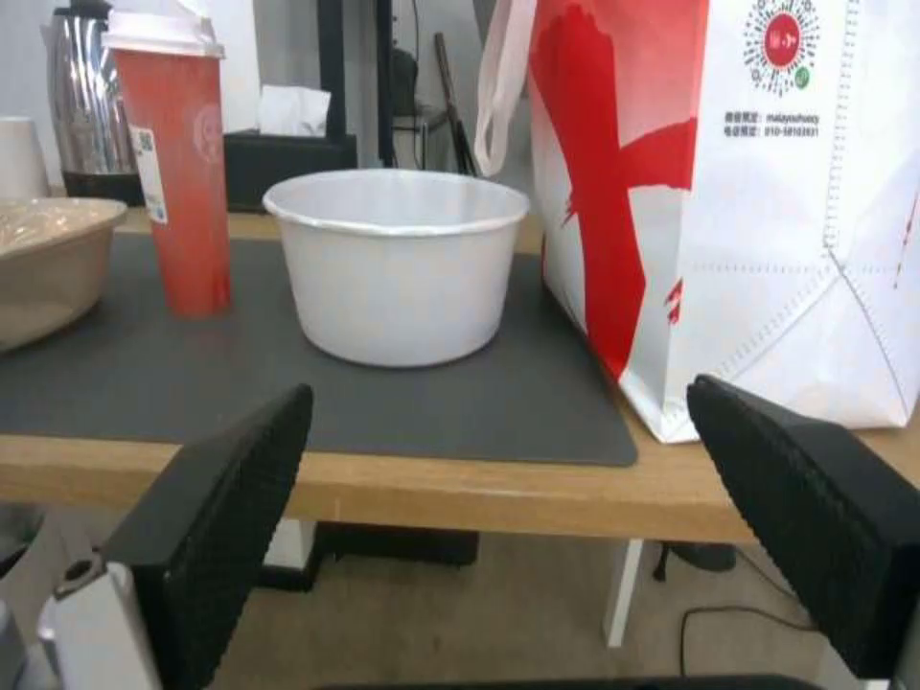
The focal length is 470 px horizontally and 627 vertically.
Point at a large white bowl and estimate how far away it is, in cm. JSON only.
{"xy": [398, 255], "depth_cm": 33.2}
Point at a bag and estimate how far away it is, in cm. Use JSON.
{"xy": [726, 145], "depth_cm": 26.7}
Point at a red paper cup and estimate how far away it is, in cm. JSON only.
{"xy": [171, 78], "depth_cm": 37.1}
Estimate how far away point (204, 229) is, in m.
0.429
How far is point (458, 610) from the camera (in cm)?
122.6
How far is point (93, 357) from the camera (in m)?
0.376
